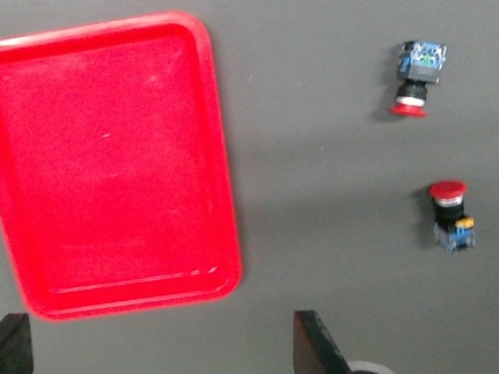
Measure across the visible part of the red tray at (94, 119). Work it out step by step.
Physical span ≈ 33.3 cm
Edges: (78, 26), (125, 311)
Span in pixels = √((125 − 78)² + (311 − 26)²) = 289 px
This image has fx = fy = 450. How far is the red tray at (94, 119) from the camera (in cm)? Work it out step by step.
Distance = focal length × physical span ÷ span in pixels = 450 × 33.3 ÷ 289 = 51.9 cm
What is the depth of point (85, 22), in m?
0.478
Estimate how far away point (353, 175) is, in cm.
53.0
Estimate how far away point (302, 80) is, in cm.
49.8
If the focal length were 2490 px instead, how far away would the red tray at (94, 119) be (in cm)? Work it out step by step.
Distance = focal length × physical span ÷ span in pixels = 2490 × 33.3 ÷ 289 = 286.9 cm
